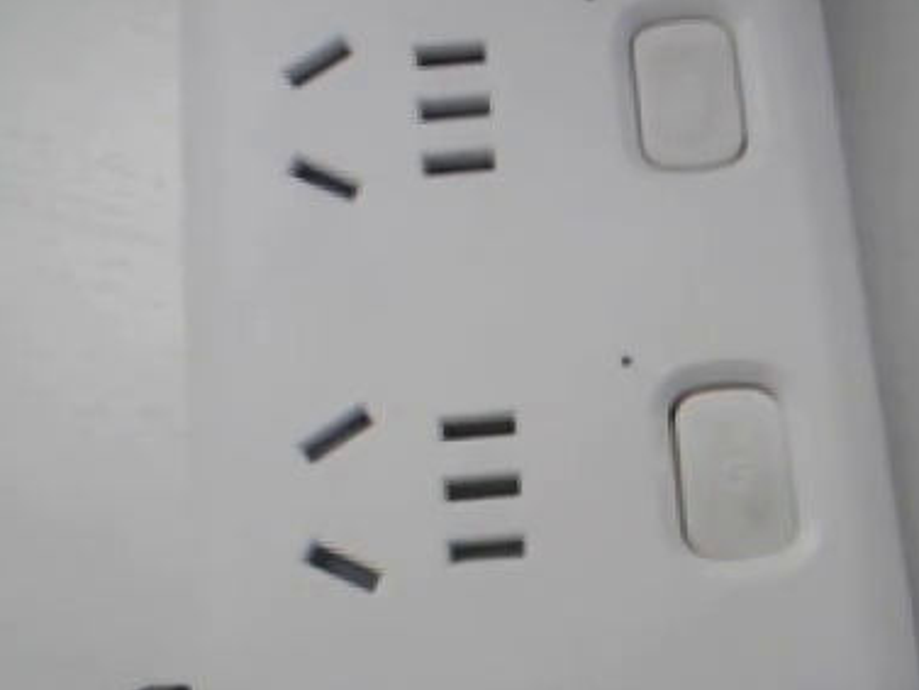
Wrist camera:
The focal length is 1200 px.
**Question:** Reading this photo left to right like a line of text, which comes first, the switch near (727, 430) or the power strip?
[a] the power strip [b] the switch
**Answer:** a

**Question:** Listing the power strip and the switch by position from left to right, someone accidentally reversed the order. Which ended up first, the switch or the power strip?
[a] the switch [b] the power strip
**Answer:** a

